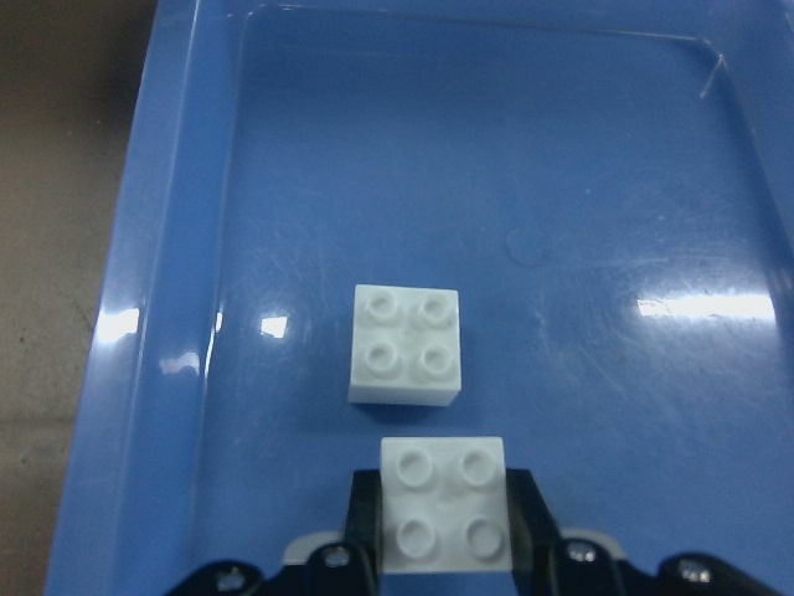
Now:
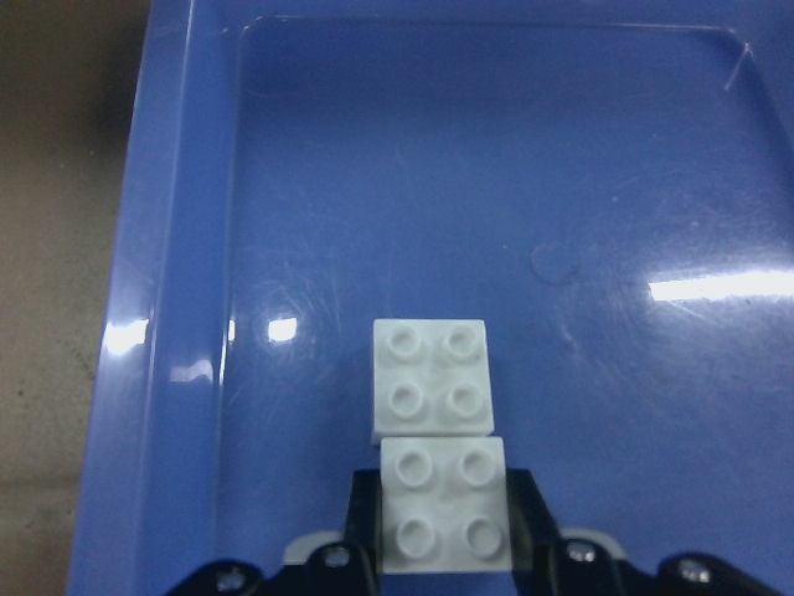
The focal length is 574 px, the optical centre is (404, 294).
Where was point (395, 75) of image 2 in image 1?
[388, 66]
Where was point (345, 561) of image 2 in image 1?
on the gripper
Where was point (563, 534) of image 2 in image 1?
on the gripper
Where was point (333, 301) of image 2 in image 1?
[319, 270]
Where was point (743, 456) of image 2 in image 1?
[693, 430]
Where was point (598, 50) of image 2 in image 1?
[581, 53]
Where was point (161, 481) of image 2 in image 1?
[151, 419]
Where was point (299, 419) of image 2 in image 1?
[282, 375]
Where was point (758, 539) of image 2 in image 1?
[702, 505]
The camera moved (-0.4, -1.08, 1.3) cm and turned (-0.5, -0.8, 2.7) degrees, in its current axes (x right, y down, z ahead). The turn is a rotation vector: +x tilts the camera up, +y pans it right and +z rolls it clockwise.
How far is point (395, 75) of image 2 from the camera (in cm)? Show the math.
Same point in image 1: (388, 66)
Lens distortion: small
Without the rotation = (388, 66) rotated by (0.5, 0.8, -2.7) degrees = (385, 61)
Shift in y = 61 − 75 = -14 px
Pixels from centre = 61 − 294 = -233 px
Depth = (focal length × move down − pixels from centre × move ahead) ÷ shift = (574 × (-1.08) − (-233) × 1.3) ÷ (-14) = (-619.92 − (-302.9)) ÷ (-14) = -317.02 ÷ (-14) = 22.6 cm
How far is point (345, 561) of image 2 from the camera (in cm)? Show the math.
Same point in image 1: it moves with the camera, so can't triangulate
Depth by eye ≈ 11.0 cm
